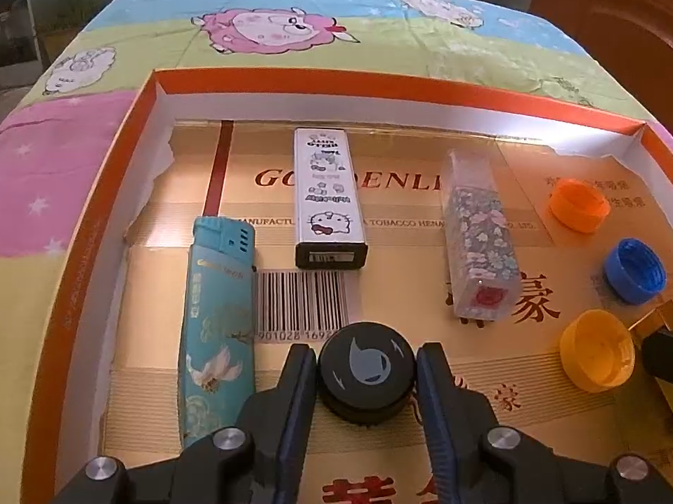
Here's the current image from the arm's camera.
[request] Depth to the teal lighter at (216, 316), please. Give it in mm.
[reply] The teal lighter at (216, 316) sits about 122 mm away.
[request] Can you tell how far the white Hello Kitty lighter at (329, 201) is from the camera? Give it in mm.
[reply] 161 mm, roughly.
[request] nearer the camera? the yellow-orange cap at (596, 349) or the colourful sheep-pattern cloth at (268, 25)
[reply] Closer: the yellow-orange cap
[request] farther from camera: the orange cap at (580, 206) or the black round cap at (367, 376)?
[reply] Farther: the orange cap
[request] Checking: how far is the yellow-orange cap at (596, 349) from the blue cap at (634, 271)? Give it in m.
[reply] approx 0.058 m
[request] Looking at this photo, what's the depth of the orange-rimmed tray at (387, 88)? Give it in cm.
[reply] About 20.8 cm.
